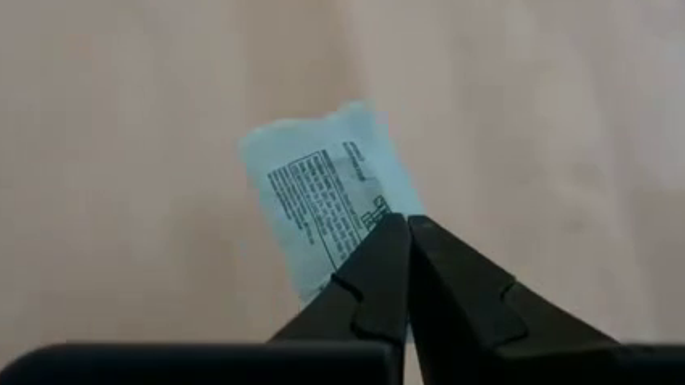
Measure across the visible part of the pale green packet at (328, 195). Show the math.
Physical span ≈ 3.2 cm
Edge pixels: (269, 220), (402, 166)
Apparent span = √((402 - 269)² + (220 - 166)²) = 144 px
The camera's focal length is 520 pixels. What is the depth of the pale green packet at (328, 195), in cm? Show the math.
Distance = focal length · physical span / apparent span = 520 · 3.2 / 144 = 11.6 cm
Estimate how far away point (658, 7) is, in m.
0.330
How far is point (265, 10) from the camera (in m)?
0.197
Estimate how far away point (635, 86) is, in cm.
29.5
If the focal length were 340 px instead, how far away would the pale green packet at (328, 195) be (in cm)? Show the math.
Distance = focal length · physical span / apparent span = 340 · 3.2 / 144 = 7.6 cm
